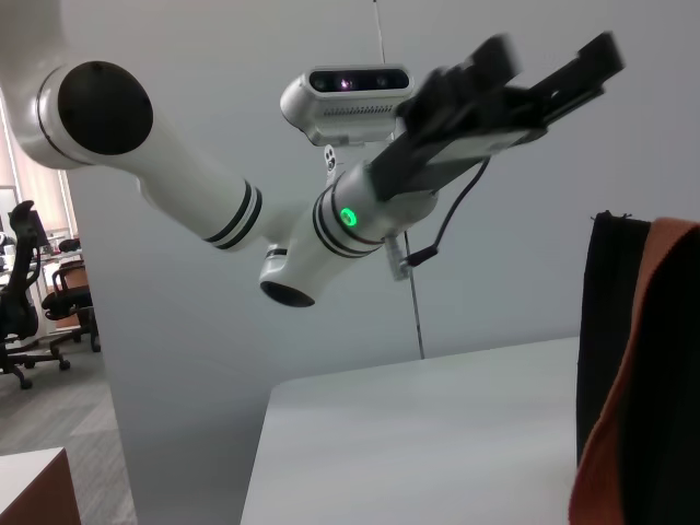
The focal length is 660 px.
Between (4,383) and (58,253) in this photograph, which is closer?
(4,383)

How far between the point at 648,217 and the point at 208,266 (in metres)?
0.547

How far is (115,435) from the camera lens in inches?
98.61

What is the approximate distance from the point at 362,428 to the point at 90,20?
547 mm

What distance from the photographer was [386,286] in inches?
32.44

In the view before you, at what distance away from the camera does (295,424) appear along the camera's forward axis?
26.49 inches

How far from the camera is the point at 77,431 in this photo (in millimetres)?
2611

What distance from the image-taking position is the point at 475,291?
2.735 ft

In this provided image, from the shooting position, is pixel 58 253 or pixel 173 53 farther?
pixel 58 253

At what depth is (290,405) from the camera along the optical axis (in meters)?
0.737

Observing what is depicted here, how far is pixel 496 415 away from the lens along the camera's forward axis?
63.0 centimetres

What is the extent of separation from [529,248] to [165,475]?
54.1 centimetres

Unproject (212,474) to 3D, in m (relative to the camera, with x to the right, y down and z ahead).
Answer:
(-0.184, 0.268, 0.849)

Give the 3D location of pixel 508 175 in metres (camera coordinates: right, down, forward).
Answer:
(0.185, -0.109, 0.813)

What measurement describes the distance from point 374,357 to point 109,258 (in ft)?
1.129

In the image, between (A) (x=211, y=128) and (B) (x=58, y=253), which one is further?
(B) (x=58, y=253)

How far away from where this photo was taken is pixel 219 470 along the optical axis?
849 mm

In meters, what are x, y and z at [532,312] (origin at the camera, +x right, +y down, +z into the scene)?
(0.221, 0.061, 0.841)

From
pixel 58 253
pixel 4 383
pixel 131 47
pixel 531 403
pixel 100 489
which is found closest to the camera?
pixel 531 403

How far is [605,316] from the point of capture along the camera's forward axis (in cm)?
35.9

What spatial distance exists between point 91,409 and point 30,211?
5.051 feet

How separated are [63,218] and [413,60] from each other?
14.340 feet

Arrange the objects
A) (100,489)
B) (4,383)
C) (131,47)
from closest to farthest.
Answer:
(131,47) → (100,489) → (4,383)
